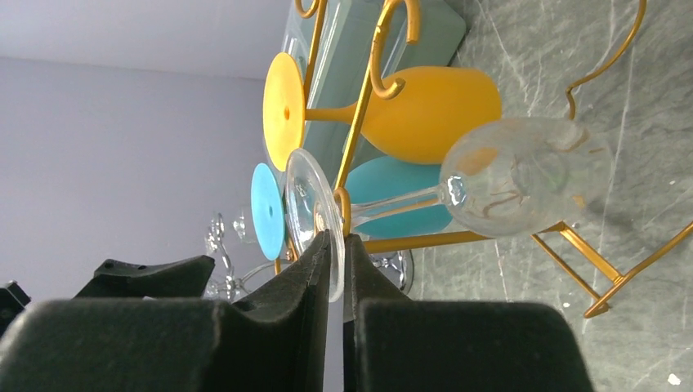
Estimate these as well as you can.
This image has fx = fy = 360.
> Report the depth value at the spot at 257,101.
Roughly 37.6 inches.
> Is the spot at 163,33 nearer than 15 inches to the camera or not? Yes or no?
No.
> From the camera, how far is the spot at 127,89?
Roughly 32.2 inches.
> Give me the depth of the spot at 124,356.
Roughly 1.2 inches.
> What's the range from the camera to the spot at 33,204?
Roughly 27.7 inches.
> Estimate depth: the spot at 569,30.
Roughly 15.6 inches.
